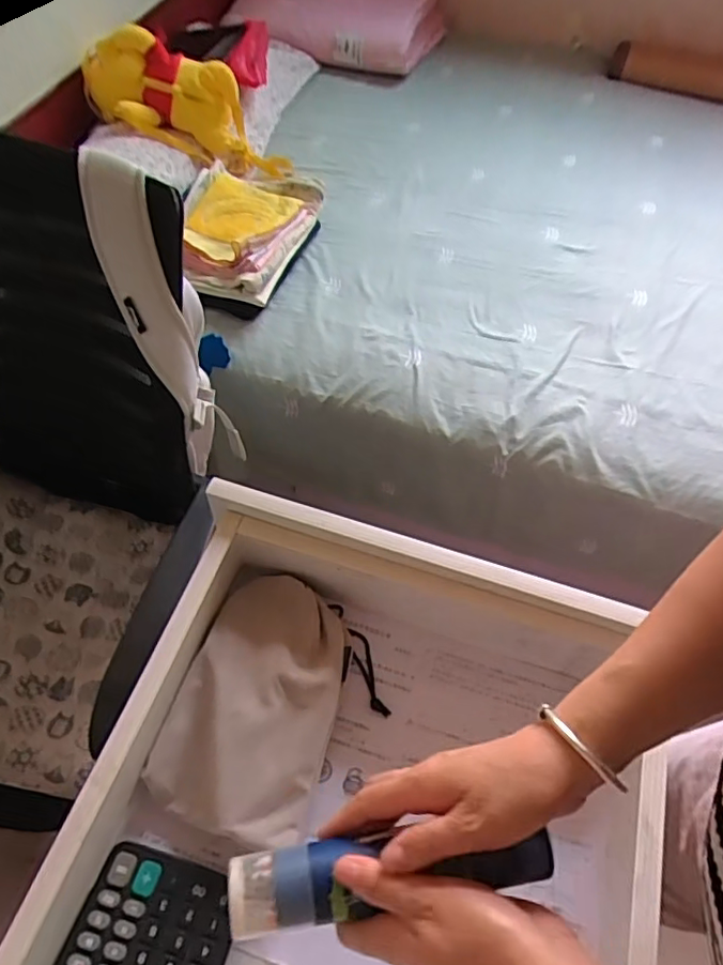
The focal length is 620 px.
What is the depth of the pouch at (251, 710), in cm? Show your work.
Endpoints: (301, 579), (210, 835)
Physical span ≈ 24.8 cm
Span in the image = √((301 − 210)² + (835 − 579)²) = 272 px
Depth = focal length × physical span ÷ span in the image = 620 × 24.8 ÷ 272 = 56.5 cm
